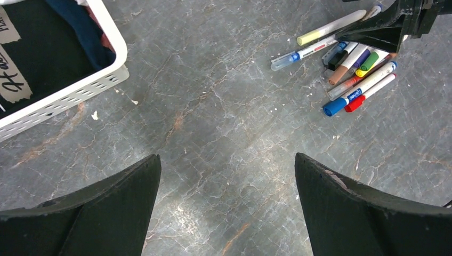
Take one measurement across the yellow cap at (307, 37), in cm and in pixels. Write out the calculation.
Real size ≈ 3.6 cm
Endpoints: (297, 42), (319, 32)
Size in the image = √((319 - 297)² + (42 - 32)²) = 24 px
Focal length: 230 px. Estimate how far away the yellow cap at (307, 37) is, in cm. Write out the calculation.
Distance from the camera = focal length · real size / size in the image = 230 · 3.6 / 24 = 34.5 cm
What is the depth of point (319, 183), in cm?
10.5
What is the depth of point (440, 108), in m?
0.398
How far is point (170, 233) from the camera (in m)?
0.292
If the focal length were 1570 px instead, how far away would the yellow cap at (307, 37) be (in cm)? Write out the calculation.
Distance from the camera = focal length · real size / size in the image = 1570 · 3.6 / 24 = 235.5 cm
